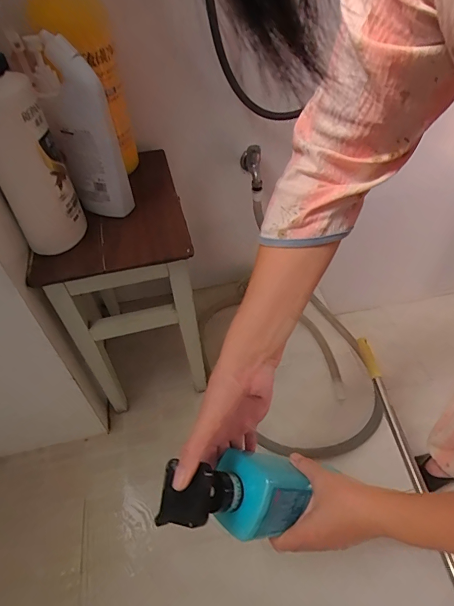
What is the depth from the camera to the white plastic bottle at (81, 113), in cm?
52.1
